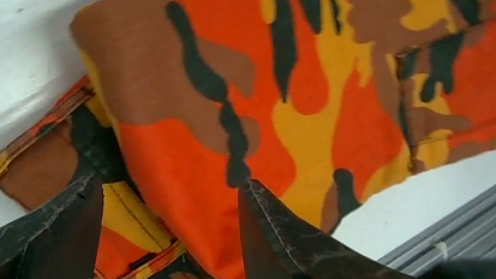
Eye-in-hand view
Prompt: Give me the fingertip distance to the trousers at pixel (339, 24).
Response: Approximately 7.6 in.

